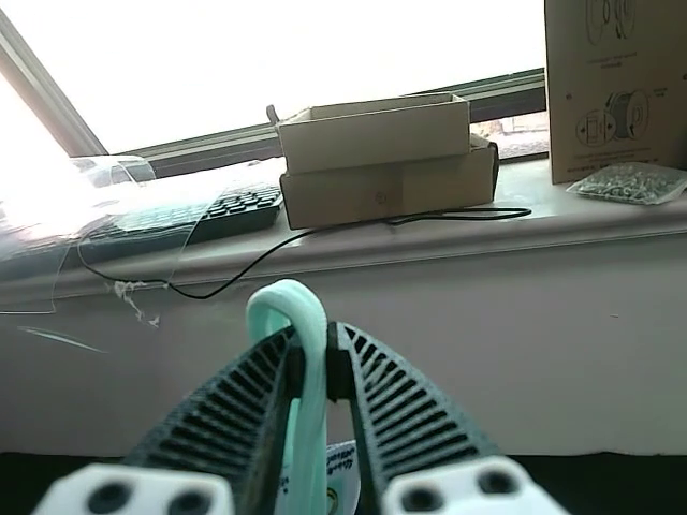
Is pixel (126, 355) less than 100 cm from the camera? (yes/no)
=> Yes
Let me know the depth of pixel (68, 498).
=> Looks like 7 cm.
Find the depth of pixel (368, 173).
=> Around 39 cm.
